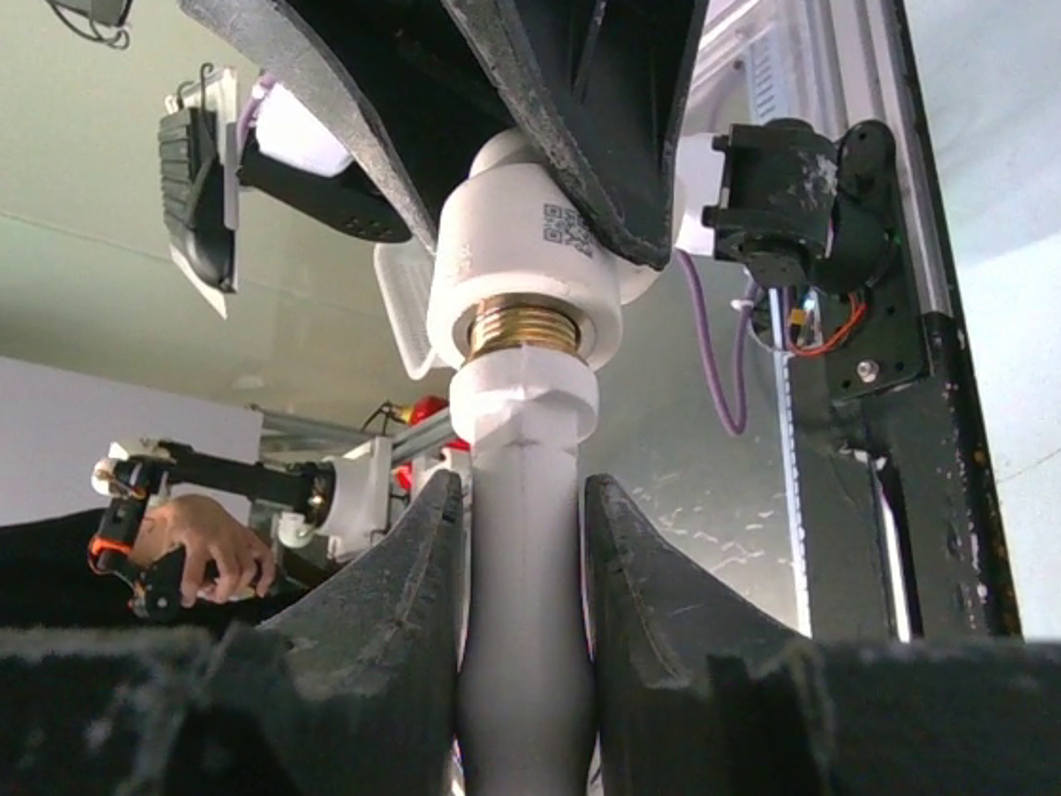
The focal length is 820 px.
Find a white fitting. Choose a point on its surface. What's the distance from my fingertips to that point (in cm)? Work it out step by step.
Where the fingertips would meet: pixel (528, 485), depth ≈ 14.9 cm
White fitting: pixel (517, 247), depth ≈ 14.8 cm
Ahead = object depth − fingertip depth = 14.8 − 14.9 = -0.1 cm
Right of the fingertips ≈ -0.2 cm
Down from the fingertips ≈ -4.3 cm
Distance = √(ahead² + right² + down²) = √((-0.1)² + (-0.2)² + (-4.3)²) = 4.3 cm
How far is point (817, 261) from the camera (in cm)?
52.5
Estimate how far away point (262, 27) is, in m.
0.189
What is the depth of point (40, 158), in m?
1.435
